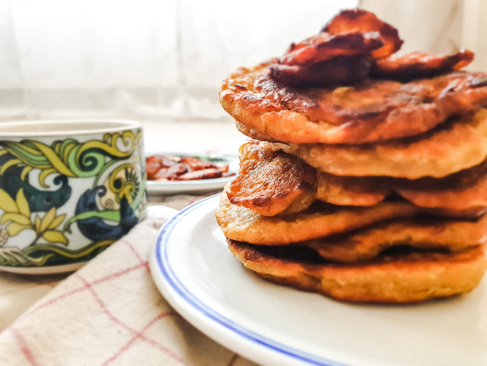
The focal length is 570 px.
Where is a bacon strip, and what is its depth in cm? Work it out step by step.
Pixel: (366, 26)
Edges: (335, 16), (401, 44)
Size in pixels = sqrt((401 - 335)^2 + (44 - 16)^2) = 72 px
True size: about 2.9 cm
Depth = focal length * true size / size in pixels = 570 * 2.9 / 72 = 23.0 cm
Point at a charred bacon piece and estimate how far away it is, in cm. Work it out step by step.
Pixel: (337, 52)
Edges: (273, 77), (395, 29)
Size in pixels = sqrt((395 - 273)^2 + (77 - 29)^2) = 131 px
True size: about 5.0 cm
Depth = focal length * true size / size in pixels = 570 * 5.0 / 131 = 21.8 cm
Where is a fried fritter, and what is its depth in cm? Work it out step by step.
Pixel: (304, 221)
Edges: (219, 226), (422, 211)
Size in pixels = sqrt((422 - 219)^2 + (226 - 211)^2) = 204 px
True size: about 7.8 cm
Depth = focal length * true size / size in pixels = 570 * 7.8 / 204 = 21.8 cm
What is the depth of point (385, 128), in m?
0.194
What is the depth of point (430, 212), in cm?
21.1
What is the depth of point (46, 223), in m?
0.239
